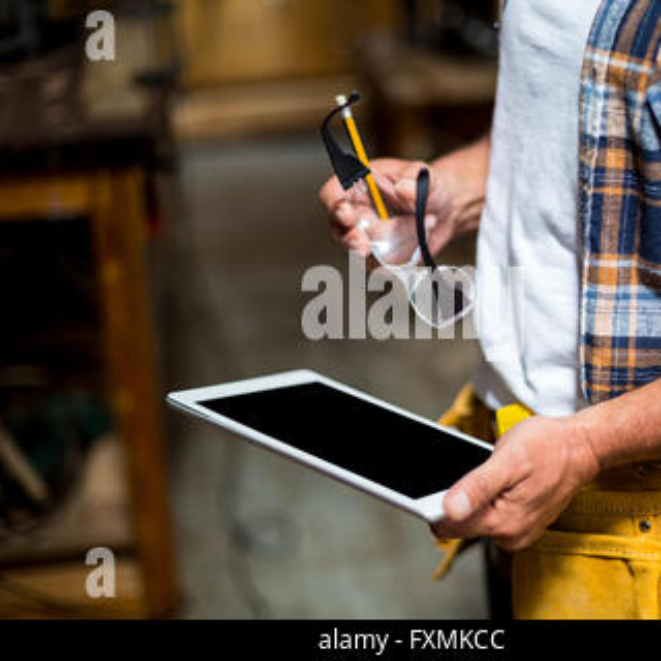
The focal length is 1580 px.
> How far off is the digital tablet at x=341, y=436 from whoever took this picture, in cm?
~102.6 cm
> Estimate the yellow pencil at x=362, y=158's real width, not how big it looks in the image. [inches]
~0.2 in
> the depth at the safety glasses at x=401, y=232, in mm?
~1124 mm
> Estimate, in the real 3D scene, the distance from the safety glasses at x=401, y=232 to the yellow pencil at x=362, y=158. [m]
~0.075 m
